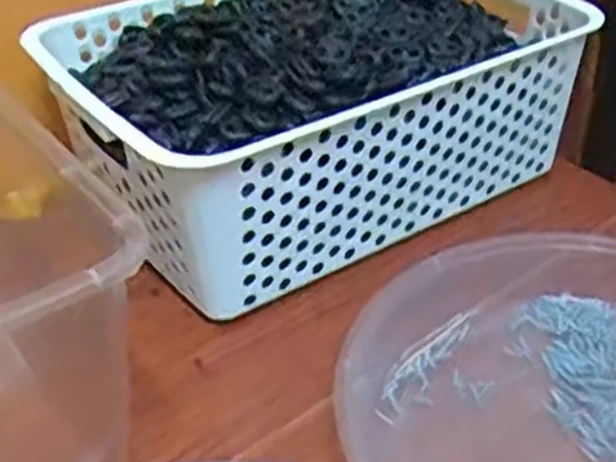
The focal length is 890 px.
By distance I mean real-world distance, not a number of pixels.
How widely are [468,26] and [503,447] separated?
0.292 meters

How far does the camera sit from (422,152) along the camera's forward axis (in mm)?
500

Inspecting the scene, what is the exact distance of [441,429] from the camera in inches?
16.48

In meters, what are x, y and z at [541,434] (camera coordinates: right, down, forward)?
(0.110, 0.096, 0.414)

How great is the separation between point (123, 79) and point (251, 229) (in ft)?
0.410

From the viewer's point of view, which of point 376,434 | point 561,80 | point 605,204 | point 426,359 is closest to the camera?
point 376,434

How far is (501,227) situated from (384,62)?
157mm

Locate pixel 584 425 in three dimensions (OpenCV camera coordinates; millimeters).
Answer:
(131, 92, 415)

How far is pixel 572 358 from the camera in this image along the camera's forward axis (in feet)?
1.480

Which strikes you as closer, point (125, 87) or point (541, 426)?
point (541, 426)

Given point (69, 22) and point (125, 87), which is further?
point (69, 22)

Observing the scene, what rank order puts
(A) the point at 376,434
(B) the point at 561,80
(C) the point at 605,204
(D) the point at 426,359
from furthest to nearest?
1. (C) the point at 605,204
2. (B) the point at 561,80
3. (D) the point at 426,359
4. (A) the point at 376,434

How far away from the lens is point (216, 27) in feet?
1.770

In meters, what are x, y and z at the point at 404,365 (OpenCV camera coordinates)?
(0.049, 0.069, 0.452)

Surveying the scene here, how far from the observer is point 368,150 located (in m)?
0.471

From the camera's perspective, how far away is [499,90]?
514 millimetres

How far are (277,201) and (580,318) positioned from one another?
0.176m

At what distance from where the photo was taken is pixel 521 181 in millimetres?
583

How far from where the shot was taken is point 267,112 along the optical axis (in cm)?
46.0

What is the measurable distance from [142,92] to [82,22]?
0.099 metres

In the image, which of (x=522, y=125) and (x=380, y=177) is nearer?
(x=380, y=177)

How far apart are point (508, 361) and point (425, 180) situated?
121 millimetres

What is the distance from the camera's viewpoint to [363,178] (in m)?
0.480
